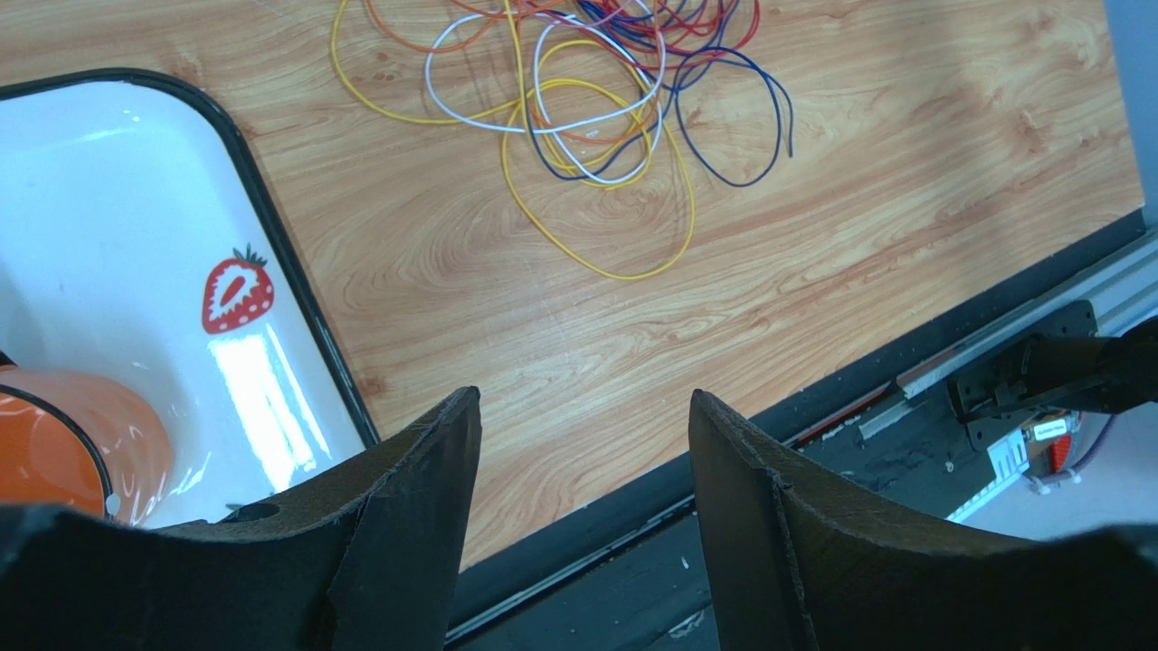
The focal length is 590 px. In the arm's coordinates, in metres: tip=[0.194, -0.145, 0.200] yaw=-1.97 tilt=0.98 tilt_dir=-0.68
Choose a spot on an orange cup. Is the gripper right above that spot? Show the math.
Orange cup: at (69, 448)
Where the gripper would land: (456, 379)
Gap right in the image ≈ -0.142 m
Gap up in the image ≈ -0.020 m
Image right, in the arm's axes = (cos(yaw), sin(yaw)) = (cos(-1.97), sin(-1.97)) = (-0.389, -0.921)
Image up, in the arm's axes = (-sin(yaw), cos(yaw)) = (0.921, -0.389)
Move = gap right * image right + gap up * image up = -0.142 * (-0.389, -0.921) + (-0.020) * (0.921, -0.389) = (0.037, 0.139) m
Goal = tip + move = (0.194, -0.145) + (0.037, 0.139) = (0.231, -0.006) m
Length of the move = sqrt(0.037^2 + 0.139^2) = 0.144 m
Lined up (within 0.02 m)? 0.144 >= 0.02, so no
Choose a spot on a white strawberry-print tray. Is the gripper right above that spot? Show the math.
White strawberry-print tray: at (136, 203)
Where the gripper would land: (456, 379)
Gap right in the image ≈ -0.150 m
Gap up in the image ≈ 0.081 m
Image right, in the arm's axes = (cos(yaw), sin(yaw)) = (cos(-1.97), sin(-1.97)) = (-0.389, -0.921)
Image up, in the arm's axes = (-sin(yaw), cos(yaw)) = (0.921, -0.389)
Move = gap right * image right + gap up * image up = -0.150 * (-0.389, -0.921) + 0.081 * (0.921, -0.389) = (0.133, 0.107) m
Goal = tip + move = (0.194, -0.145) + (0.133, 0.107) = (0.327, -0.038) m
Length of the move = sqrt(0.133^2 + 0.107^2) = 0.171 m
Lined up (within 0.02 m)? 0.171 >= 0.02, so no
